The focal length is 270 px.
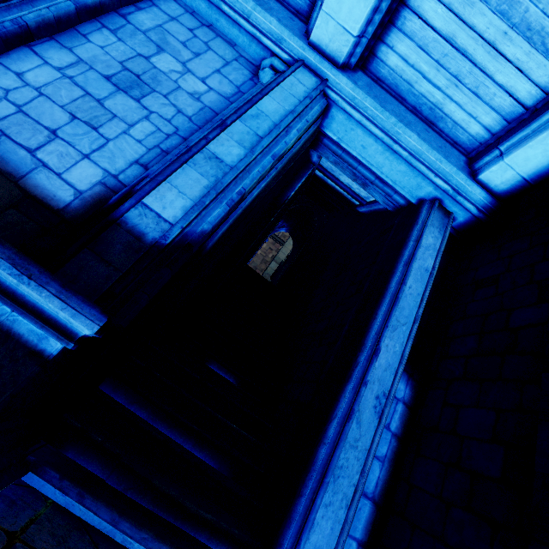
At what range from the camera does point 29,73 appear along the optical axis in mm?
3131

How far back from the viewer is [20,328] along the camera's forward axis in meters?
1.87

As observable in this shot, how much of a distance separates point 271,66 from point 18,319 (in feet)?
15.0

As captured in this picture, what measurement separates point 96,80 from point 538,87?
5.65 m

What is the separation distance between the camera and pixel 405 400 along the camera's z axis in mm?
3637

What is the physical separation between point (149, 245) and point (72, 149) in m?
1.58

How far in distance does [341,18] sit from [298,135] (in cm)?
157

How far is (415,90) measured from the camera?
4289mm

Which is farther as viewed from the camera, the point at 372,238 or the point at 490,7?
the point at 372,238

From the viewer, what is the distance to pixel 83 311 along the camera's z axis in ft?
6.30

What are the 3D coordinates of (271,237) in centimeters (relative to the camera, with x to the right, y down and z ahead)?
(-24, -298, 2191)

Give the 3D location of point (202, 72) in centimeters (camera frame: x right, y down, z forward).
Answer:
(-104, -293, 398)

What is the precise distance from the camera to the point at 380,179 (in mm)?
5238

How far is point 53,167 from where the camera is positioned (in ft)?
9.41

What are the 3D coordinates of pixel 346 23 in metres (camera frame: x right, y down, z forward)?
(0.98, -3.39, 3.71)

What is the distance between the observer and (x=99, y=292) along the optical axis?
2289 mm

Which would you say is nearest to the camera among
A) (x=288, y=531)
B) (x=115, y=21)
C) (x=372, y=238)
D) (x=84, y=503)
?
(x=84, y=503)

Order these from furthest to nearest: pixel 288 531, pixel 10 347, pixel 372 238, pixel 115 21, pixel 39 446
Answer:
pixel 372 238, pixel 115 21, pixel 288 531, pixel 39 446, pixel 10 347

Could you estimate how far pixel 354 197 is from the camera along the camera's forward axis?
294 inches

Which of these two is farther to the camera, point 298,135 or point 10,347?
point 298,135

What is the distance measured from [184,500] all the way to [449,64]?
6.17 meters

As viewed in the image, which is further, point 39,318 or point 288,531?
point 288,531

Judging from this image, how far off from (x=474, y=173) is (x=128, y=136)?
16.5ft
